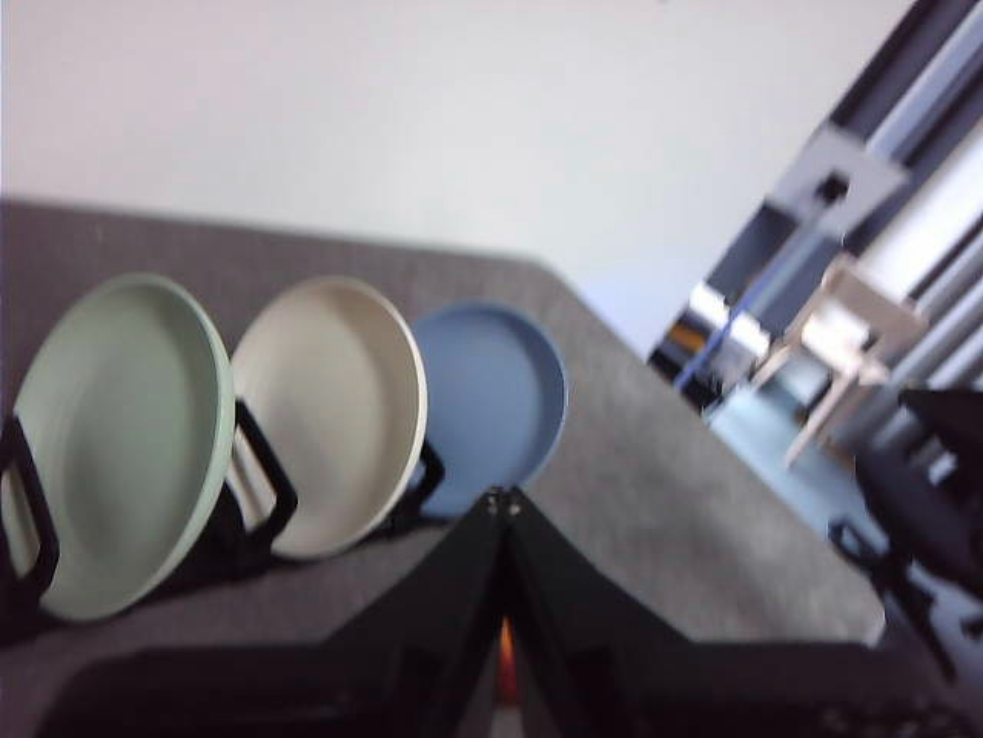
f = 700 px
Give the along-axis distance from the fingertip plane to the green plate at (125,408).
(A) 16.6 cm
(B) 28.3 cm
(C) 5.7 cm
(D) 9.7 cm

B

Estimate how far from the lens the white plate at (326,365) is.
(A) 13.7 cm
(B) 52.9 cm
(C) 104.0 cm
(D) 26.9 cm

B

Could you tell me how far to the left or right the white plate at (326,365) is from the fingers?
(A) right: 13.4 cm
(B) left: 13.4 cm

B

